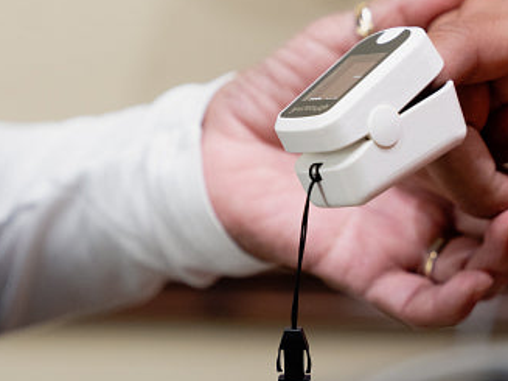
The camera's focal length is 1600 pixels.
The actual distance between the pulse oximeter display screen near column 334, row 84 and the black cord lanyard near column 294, row 333 is close to 8.3 centimeters.
The overall length of the black cord lanyard near column 294, row 333 works out to 6.8 centimeters.
The black cord lanyard near column 294, row 333 lies at roughly 50.3 centimeters from the camera.
The white pulse oximeter near column 373, row 117 measures 3.9 centimeters across.
The white pulse oximeter near column 373, row 117 has a depth from the camera of 45.6 centimeters.
Relative to the camera, the pulse oximeter display screen near column 334, row 84 sits at a depth of 47.3 centimeters.
Taking its longest dimension, the pulse oximeter display screen near column 334, row 84 measures about 3.6 centimeters.
